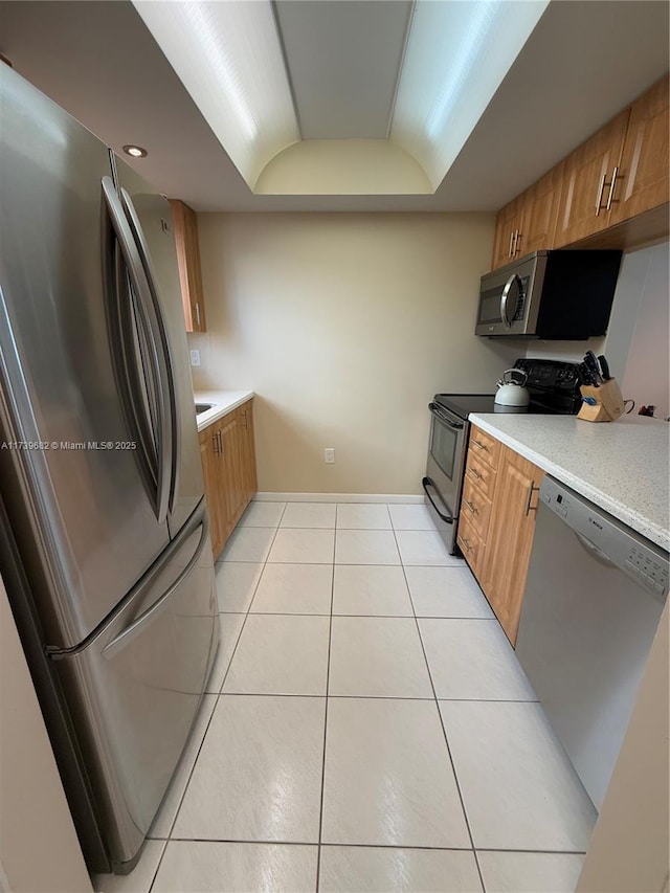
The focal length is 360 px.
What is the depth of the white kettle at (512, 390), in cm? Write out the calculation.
Edge pixels: (511, 367), (511, 412)
Real size ≈ 26.9 cm
Size in the image = 412 − 367 = 45 px
Distance from the camera = focal length × real size / size in the image = 360 × 26.9 / 45 = 215.2 cm
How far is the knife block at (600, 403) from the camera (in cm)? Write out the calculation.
Edge pixels: (578, 412), (623, 411)
Real size ≈ 22.3 cm
Size in the image = √((623 − 578)² + (412 − 411)²) = 45 px
Distance from the camera = focal length × real size / size in the image = 360 × 22.3 / 45 = 178.4 cm
